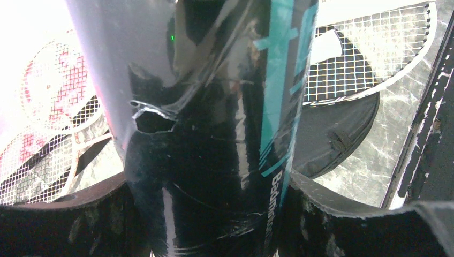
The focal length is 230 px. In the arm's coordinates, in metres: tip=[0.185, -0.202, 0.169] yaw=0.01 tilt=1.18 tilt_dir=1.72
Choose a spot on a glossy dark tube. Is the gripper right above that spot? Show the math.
Glossy dark tube: at (197, 63)
Where the gripper would land: (216, 157)
Offset right in the picture ≈ 0.032 m (measured in the arm's xy plane; from this camera angle, the point appears left of the landing spot)
Offset up in the picture ≈ 0.005 m
Picture right, in the arm's axes = (cos(yaw), sin(yaw)) = (cos(0.01), sin(0.01)) = (1.000, 0.010)
Picture up, in the arm's axes = (-sin(yaw), cos(yaw)) = (-0.010, 1.000)
Move = offset right × picture right + offset up × picture up = 0.032 × (1.000, 0.010) + 0.005 × (-0.010, 1.000) = (0.032, 0.005) m
New position = tip + move = (0.185, -0.202) + (0.032, 0.005) = (0.217, -0.197) m
Length of the move = √(0.032² + 0.005²) = 0.032 m
Lined up (within 0.02 m)? 0.032 ≥ 0.02, so no
